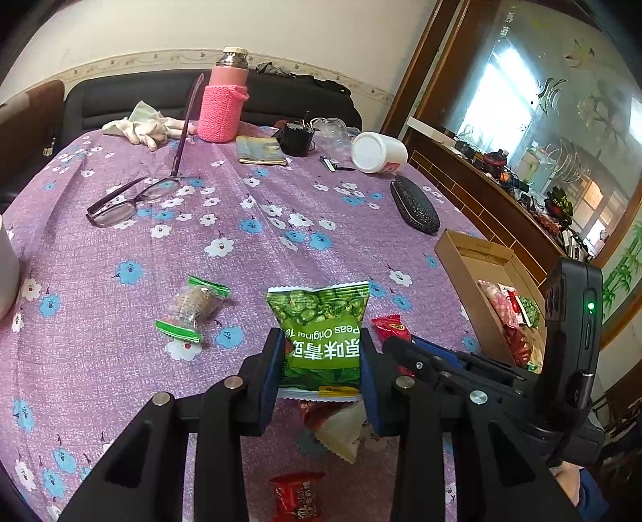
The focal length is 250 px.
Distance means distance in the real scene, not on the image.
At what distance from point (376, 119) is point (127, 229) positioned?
188.3 cm

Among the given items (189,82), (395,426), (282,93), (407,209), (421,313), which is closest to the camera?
(395,426)

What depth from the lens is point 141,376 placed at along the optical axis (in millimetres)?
116

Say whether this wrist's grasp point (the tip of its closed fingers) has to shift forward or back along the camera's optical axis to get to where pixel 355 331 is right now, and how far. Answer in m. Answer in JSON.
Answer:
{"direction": "back", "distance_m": 0.023}

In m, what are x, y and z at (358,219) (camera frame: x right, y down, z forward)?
(0.052, -0.067, 0.320)

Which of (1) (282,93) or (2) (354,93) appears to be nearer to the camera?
(1) (282,93)

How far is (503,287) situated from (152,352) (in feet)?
1.42

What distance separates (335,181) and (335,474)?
0.39 metres

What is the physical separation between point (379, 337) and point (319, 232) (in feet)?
0.43

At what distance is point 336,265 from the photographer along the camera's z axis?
241 mm

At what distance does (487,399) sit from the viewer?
6.0 cm

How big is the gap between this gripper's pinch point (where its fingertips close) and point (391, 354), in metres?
0.07

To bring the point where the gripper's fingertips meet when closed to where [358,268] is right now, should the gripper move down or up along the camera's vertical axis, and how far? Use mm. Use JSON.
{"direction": "up", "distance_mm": 37}

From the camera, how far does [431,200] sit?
1.602ft

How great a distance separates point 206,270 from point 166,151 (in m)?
0.27

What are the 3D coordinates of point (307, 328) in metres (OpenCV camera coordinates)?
(-0.005, 0.027, 0.113)

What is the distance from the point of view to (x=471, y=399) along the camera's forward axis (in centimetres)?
6.2

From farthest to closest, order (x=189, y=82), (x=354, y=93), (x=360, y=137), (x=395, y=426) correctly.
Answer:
1. (x=354, y=93)
2. (x=189, y=82)
3. (x=360, y=137)
4. (x=395, y=426)

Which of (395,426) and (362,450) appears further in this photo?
(362,450)

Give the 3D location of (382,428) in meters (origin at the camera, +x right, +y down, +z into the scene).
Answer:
(0.019, 0.048, 0.062)

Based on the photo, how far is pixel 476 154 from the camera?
1016mm

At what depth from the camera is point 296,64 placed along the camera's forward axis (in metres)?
1.14

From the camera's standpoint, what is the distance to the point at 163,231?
0.20 meters

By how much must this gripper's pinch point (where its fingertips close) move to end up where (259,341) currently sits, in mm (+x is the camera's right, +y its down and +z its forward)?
(-42, 15, 35)

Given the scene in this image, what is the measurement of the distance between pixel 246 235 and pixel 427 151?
50.59 inches

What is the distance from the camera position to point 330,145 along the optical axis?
455 mm

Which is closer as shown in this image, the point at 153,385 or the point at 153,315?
the point at 153,385
